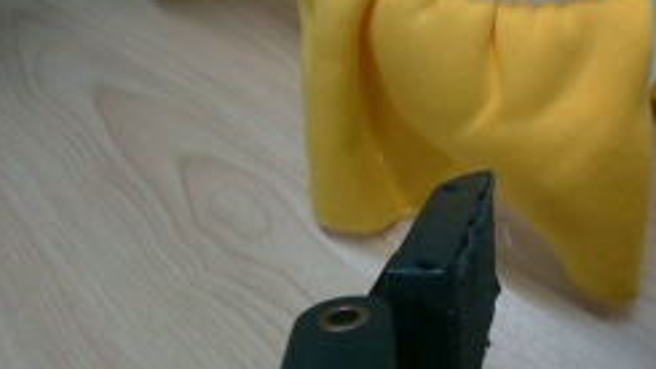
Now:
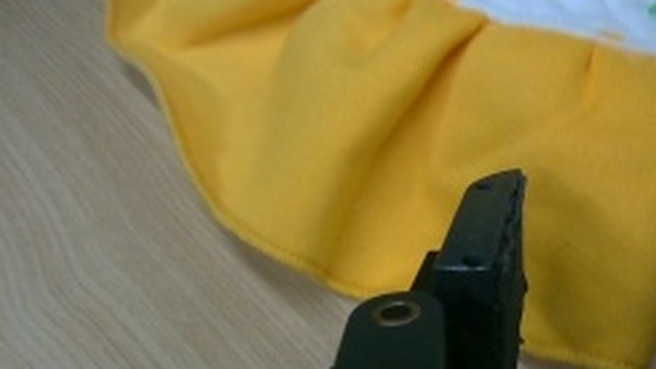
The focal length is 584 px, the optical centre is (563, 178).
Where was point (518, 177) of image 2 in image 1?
on the gripper
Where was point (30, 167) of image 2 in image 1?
out of view
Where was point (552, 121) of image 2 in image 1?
hidden
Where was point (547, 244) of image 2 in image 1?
out of view
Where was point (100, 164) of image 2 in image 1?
out of view
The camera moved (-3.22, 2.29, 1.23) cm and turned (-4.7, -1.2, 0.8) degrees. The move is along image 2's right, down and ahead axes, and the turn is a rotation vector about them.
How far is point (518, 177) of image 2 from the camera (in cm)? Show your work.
Same point in image 1: it moves with the camera, so can't triangulate
Depth by eye ≈ 9.4 cm
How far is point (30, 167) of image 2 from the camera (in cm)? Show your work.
Same point in image 1: out of view, so can't triangulate
Depth by eye ≈ 15.2 cm
